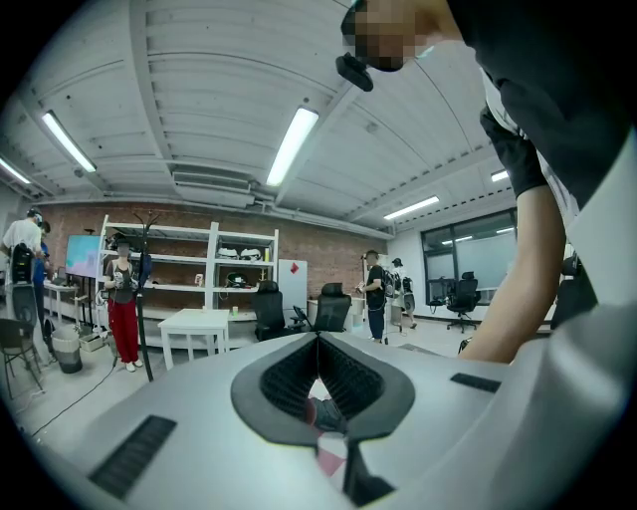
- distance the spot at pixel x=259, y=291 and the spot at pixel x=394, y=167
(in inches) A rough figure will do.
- Approximately 112 inches
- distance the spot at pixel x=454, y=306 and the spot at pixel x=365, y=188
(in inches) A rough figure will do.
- Approximately 131 inches
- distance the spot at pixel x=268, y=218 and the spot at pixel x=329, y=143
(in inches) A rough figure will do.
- Approximately 78 inches
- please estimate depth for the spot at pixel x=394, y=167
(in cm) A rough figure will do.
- Approximately 207 centimeters
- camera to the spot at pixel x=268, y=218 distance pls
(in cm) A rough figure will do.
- Approximately 311 centimeters
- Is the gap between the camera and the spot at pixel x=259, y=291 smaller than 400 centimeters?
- Yes
